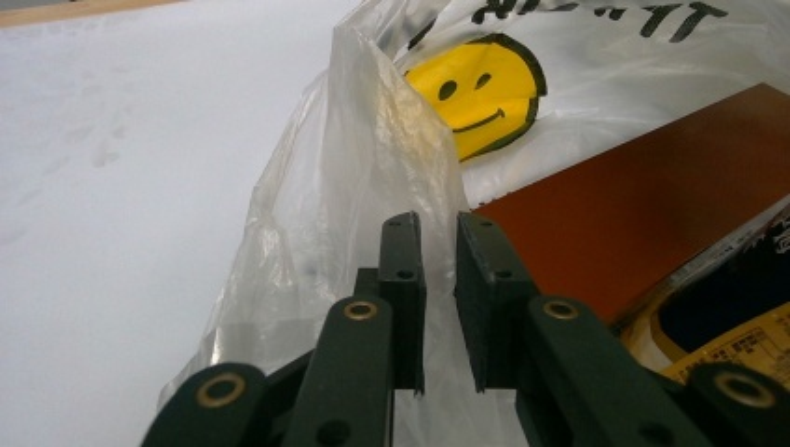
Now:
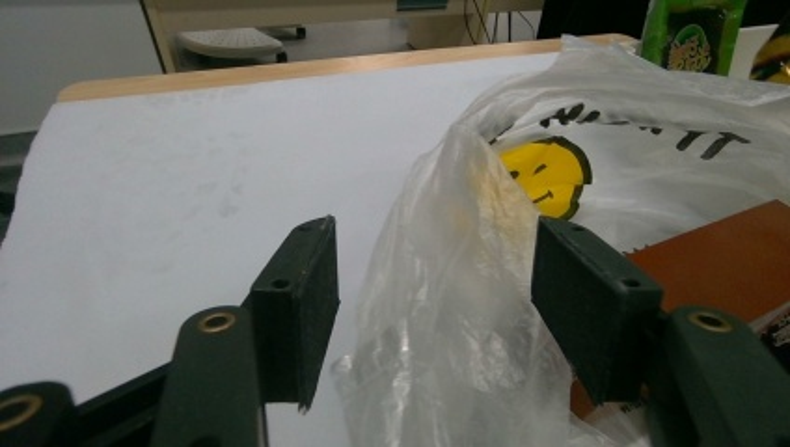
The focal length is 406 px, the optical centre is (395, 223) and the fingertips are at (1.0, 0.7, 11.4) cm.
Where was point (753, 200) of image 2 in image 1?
[733, 87]
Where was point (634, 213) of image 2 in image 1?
[598, 122]
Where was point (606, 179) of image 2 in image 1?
[563, 86]
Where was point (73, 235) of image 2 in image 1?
out of view
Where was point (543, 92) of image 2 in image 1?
out of view
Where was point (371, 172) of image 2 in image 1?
[286, 99]
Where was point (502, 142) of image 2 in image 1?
[423, 46]
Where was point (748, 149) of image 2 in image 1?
[725, 24]
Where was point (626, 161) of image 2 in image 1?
[584, 60]
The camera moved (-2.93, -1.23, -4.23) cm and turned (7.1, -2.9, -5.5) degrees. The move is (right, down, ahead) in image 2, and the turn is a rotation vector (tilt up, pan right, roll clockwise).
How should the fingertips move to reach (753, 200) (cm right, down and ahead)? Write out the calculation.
In image 1: (733, 87)
Lens distortion: small
Corrected for the turn = (733, 87) rotated by (-7.1, 2.9, 5.5) degrees = (768, 170)
Disparity in y = 170 - 200 = -30 px
Pixels from centre = 170 - 223 = -53 px
Depth = (focal length * move down - pixels from centre * move ahead) / disparity = (406 * (-1.23) - (-53) * (-4.23)) / (-30) = (-499.38 - 224.19) / (-30) = -723.57 / (-30) = 24.1 cm
Right of the camera ~ 21.5 cm
Down from the camera ~ -1.4 cm
Offset = (right, down, depth) - fingertips = (21.5, -1.4, 24.1) - (1.0, 0.7, 11.4) = (20.5, -2.1, 12.7) cm
Would closing now pinch that exact spot? no
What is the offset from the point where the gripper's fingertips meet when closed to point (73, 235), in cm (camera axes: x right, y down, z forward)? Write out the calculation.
In image 1: out of view, so can't triangulate
Depth by eye ~ 23.9 cm
Right of the camera ~ -19.2 cm
Down from the camera ~ 0.7 cm
Offset = (right, down, depth) - fingertips = (-19.2, 0.7, 23.9) - (1.0, 0.7, 11.4) = (-20.2, 0.0, 12.5) cm
Would closing now pinch that exact spot? no
